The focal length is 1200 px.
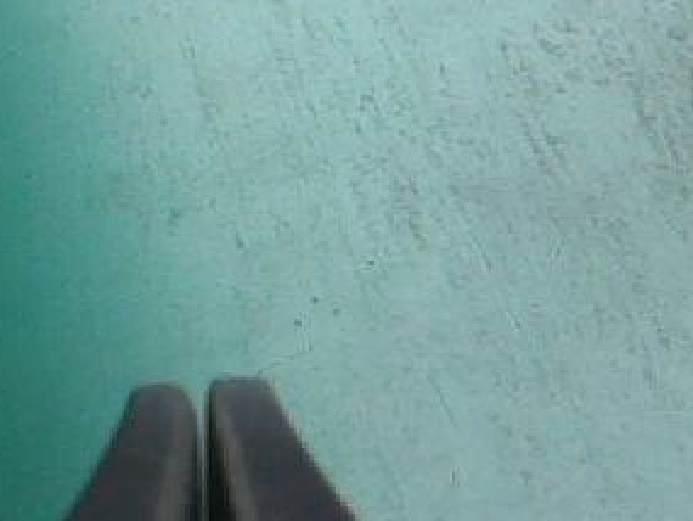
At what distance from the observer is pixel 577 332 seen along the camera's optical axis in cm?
50.4

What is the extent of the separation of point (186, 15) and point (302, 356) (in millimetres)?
208

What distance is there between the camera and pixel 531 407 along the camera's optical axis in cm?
48.7

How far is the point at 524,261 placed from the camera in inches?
20.58

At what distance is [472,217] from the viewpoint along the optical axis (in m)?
0.54

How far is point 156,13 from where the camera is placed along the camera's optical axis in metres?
0.61

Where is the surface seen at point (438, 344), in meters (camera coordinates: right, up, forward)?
(0.037, -0.034, 0.502)

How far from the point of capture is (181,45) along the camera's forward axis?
0.60 metres

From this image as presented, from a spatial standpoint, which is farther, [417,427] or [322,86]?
[322,86]

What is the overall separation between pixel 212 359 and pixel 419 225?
109 millimetres

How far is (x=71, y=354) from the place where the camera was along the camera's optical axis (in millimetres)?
503

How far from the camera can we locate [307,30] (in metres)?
0.60

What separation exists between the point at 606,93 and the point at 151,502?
50.5cm

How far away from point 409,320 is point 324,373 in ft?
0.14

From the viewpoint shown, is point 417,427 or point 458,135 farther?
point 458,135

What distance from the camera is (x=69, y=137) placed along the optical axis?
0.57 m

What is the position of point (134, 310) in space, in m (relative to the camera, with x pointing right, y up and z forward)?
(-0.091, -0.022, 0.514)

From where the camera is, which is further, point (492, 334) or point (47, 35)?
point (47, 35)

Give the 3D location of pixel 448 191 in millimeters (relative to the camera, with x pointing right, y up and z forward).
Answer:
(45, 31, 543)

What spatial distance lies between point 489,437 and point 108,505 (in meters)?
0.40

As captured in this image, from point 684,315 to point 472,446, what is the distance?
4.05 inches
